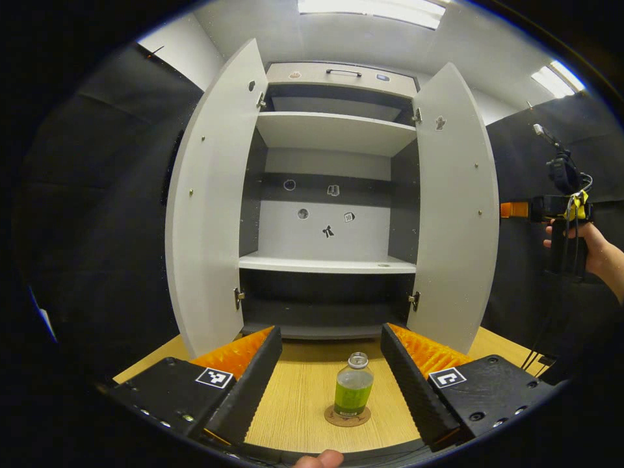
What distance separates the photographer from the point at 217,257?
0.341 metres

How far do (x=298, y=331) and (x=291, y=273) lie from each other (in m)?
0.272

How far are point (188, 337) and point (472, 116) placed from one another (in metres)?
0.607

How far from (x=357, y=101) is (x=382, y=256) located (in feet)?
2.082

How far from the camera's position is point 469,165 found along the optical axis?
0.917ft

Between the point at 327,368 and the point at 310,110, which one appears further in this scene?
the point at 310,110

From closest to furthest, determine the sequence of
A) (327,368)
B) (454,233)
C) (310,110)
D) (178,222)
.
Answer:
(178,222) → (454,233) → (327,368) → (310,110)

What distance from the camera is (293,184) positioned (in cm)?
72.1

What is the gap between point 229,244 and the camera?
39.9 cm

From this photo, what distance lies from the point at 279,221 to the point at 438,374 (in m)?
0.704

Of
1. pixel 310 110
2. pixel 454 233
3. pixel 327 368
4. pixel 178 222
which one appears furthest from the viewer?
pixel 310 110

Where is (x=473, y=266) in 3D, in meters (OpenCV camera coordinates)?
(0.267, 0.061, 0.272)

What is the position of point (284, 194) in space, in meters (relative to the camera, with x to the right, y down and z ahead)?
(-0.099, -0.155, 0.724)

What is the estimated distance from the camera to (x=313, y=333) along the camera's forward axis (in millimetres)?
478

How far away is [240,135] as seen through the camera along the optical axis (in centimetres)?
37.8

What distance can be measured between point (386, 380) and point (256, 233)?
0.649 metres

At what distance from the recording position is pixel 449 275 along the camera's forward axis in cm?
33.9

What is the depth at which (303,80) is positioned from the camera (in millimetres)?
459

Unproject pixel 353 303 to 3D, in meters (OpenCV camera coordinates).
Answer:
(0.140, 0.280, 0.695)

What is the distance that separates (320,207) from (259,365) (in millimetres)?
663

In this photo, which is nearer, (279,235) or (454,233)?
(454,233)

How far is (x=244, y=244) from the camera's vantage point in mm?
564

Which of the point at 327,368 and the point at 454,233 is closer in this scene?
the point at 454,233
